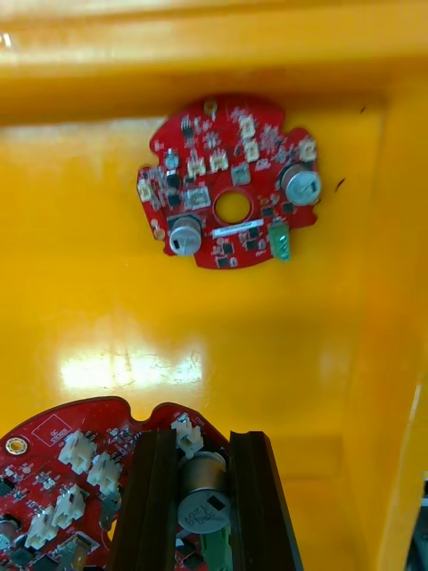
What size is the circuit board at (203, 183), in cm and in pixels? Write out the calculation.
True span ≈ 8.6 cm
Edges: (137, 189), (317, 174)
Span in pixels = √((317 - 137)² + (189 - 174)²) = 181 px
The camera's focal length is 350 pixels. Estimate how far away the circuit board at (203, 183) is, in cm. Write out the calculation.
Distance = focal length · true span / span in pixels = 350 · 8.6 / 181 = 16.6 cm
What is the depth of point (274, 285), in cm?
20.9
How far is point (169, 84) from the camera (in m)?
0.13
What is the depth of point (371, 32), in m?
0.10
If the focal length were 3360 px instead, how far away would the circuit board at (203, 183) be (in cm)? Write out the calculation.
Distance = focal length · true span / span in pixels = 3360 · 8.6 / 181 = 159.6 cm
